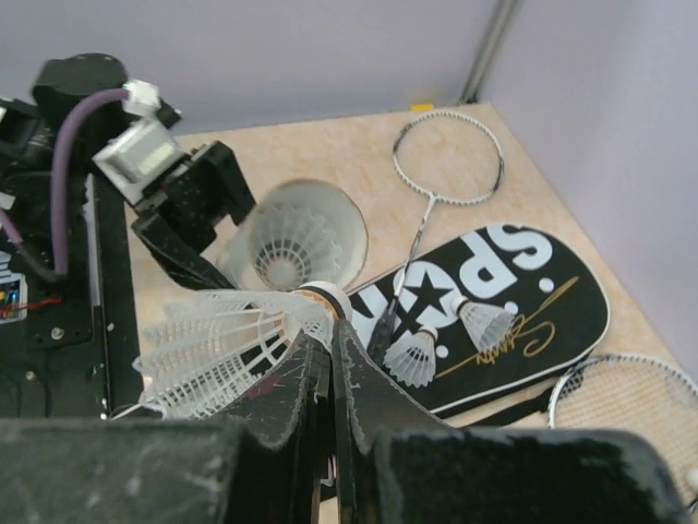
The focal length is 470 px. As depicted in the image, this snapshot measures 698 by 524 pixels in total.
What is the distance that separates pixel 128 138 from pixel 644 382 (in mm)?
690

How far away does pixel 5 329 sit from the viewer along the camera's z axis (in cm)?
54.8

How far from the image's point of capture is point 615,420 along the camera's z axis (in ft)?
1.989

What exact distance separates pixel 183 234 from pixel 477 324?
14.76 inches

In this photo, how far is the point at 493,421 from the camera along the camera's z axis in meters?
0.581

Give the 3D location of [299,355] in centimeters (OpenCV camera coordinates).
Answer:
(-1.2, 2.2, 11.0)

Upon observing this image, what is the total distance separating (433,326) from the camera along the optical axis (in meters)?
0.632

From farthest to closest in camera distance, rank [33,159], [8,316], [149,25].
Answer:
1. [149,25]
2. [8,316]
3. [33,159]

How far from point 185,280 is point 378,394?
354 millimetres

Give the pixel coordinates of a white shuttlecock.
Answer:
[219,344]

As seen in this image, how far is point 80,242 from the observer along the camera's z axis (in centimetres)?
60.1

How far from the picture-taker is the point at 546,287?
688 mm

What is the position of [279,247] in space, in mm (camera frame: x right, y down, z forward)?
(-36, -8, 244)

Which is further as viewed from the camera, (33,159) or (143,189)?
(33,159)

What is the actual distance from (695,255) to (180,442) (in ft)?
2.476

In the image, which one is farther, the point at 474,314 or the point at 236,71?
the point at 236,71

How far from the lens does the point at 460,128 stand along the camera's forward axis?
899 millimetres

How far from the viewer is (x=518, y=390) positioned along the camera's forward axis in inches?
23.61
